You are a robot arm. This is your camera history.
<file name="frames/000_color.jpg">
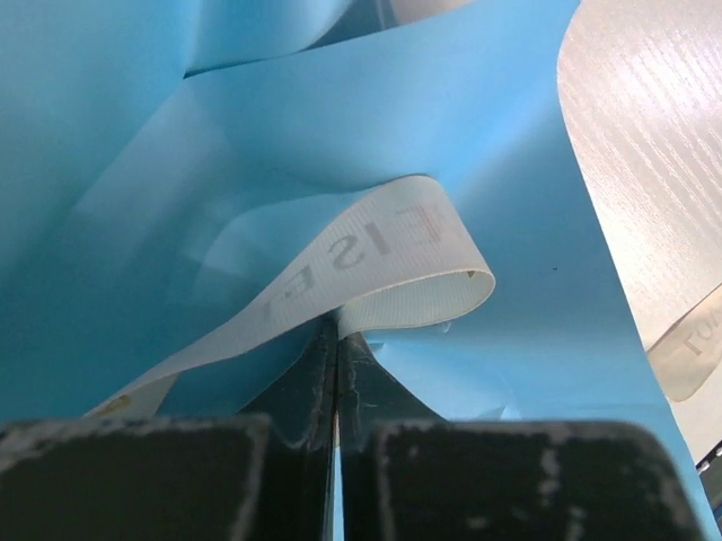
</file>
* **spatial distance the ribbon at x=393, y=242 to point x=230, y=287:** 0.051 meters.
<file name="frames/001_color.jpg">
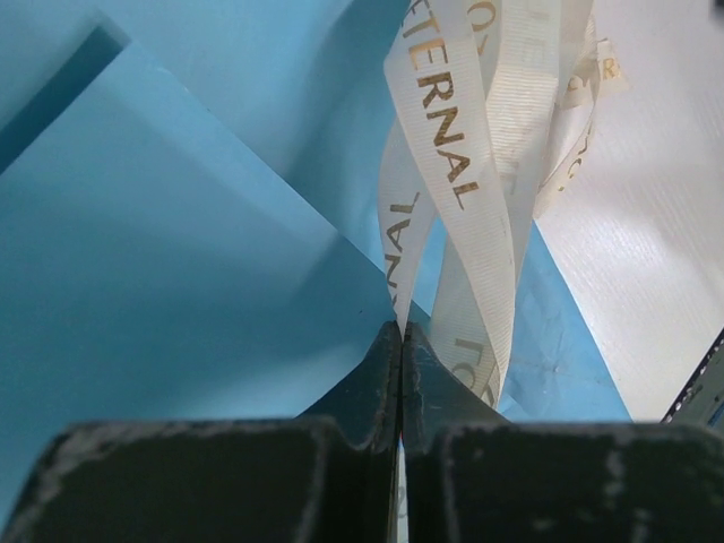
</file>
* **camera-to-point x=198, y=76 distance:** 0.152 meters.
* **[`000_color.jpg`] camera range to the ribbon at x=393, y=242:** 0.129 meters.
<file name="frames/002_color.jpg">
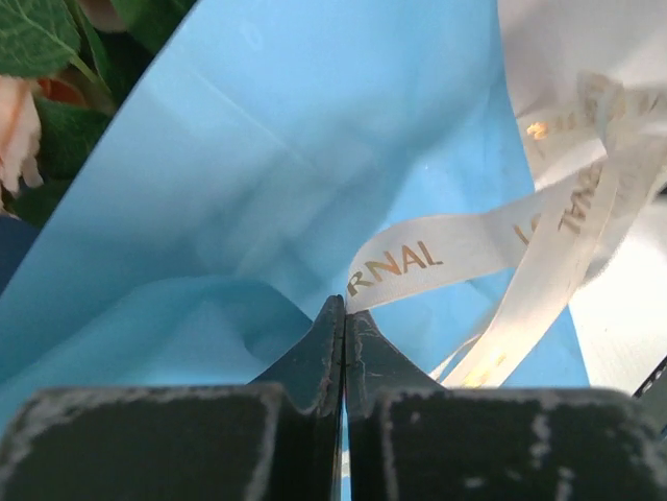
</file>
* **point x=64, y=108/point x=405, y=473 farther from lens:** Point x=64, y=108.
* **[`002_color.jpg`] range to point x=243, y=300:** 0.231 meters.
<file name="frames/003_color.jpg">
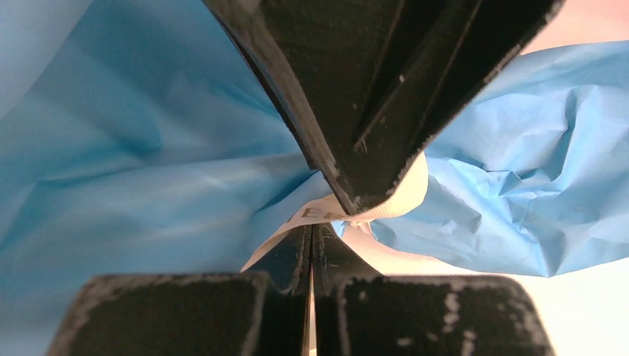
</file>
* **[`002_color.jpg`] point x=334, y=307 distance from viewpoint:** 0.130 meters.
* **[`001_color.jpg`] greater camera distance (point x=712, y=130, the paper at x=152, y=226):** Point x=712, y=130.
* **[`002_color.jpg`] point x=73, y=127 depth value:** 0.141 meters.
